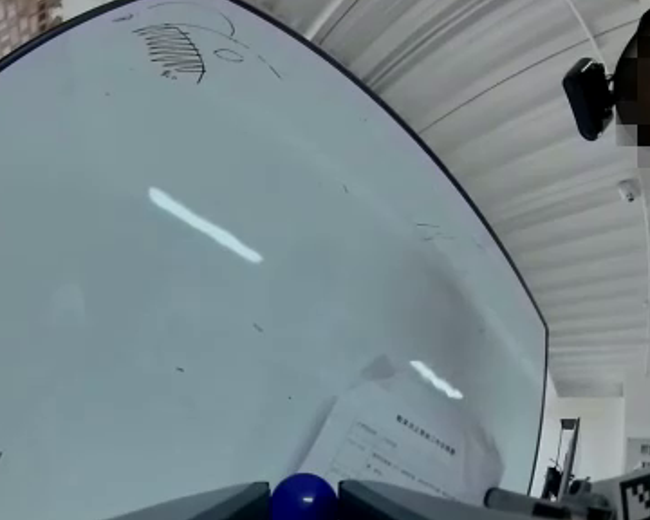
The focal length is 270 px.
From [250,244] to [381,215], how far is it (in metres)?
0.19

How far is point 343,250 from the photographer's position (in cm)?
31.6

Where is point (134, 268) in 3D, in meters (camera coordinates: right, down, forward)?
(-0.149, -0.001, 0.189)

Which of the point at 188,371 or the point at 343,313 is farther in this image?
the point at 343,313

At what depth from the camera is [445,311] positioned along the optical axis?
39.6 centimetres

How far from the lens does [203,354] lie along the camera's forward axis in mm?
195

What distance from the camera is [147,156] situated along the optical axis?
0.741ft

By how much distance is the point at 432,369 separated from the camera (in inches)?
13.43

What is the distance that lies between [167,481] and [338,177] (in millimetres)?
363

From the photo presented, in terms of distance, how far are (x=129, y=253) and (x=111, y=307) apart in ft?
0.15

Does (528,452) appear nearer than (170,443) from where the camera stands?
No

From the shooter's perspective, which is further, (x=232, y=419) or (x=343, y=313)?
(x=343, y=313)

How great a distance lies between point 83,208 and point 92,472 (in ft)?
0.69

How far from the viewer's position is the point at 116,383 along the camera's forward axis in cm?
15.1

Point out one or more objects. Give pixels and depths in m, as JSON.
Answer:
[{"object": "small blue ball", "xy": [304, 510], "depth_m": 0.067}]

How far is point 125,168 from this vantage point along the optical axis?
21.1 cm

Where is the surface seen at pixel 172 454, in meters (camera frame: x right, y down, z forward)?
(-0.116, 0.142, 0.150)

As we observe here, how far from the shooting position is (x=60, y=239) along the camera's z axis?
16.3cm
